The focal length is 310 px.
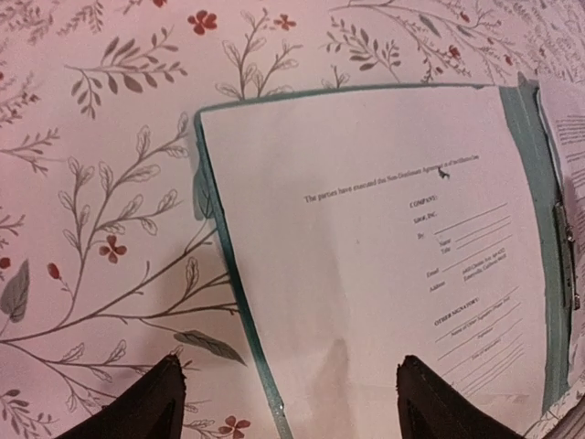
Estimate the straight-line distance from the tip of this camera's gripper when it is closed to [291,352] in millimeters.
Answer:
46

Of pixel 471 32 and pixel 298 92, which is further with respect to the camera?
pixel 471 32

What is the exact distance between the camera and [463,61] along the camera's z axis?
18.7 cm

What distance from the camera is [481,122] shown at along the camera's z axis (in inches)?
7.10

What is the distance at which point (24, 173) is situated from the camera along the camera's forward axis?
0.112 meters

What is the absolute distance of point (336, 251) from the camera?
0.147m

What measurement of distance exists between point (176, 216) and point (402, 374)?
11.0cm

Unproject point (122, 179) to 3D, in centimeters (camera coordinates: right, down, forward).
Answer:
(-7.5, -1.6, 12.6)

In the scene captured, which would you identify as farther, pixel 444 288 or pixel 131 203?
pixel 444 288

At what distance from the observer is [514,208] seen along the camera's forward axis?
182 mm

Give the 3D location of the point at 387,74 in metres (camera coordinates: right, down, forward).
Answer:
(0.058, -0.083, 0.166)

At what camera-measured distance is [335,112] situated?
0.504 ft

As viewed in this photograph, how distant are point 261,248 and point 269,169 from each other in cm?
3.6

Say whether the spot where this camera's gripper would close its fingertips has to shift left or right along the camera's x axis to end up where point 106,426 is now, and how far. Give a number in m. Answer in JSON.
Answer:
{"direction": "left", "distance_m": 0.042}

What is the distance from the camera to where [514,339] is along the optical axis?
0.576 ft

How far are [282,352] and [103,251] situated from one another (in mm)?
94

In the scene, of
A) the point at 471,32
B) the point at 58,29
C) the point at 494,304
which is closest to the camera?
the point at 58,29

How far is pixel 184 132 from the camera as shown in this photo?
0.135m

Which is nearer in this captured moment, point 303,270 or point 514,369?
point 303,270

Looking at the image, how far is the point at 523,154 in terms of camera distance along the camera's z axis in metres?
0.193

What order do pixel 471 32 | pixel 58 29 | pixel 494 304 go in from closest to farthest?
pixel 58 29, pixel 494 304, pixel 471 32

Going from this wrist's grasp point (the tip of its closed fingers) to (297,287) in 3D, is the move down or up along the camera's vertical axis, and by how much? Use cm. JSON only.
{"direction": "up", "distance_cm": 1.9}

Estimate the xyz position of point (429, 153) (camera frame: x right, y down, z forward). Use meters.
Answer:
(0.081, -0.035, 0.166)

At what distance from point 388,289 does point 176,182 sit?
4.55 inches

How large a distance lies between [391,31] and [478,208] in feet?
0.417

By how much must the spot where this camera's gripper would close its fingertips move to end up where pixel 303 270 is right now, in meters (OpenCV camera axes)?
(0.006, -0.027, 0.050)

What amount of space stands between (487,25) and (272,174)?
0.247 m
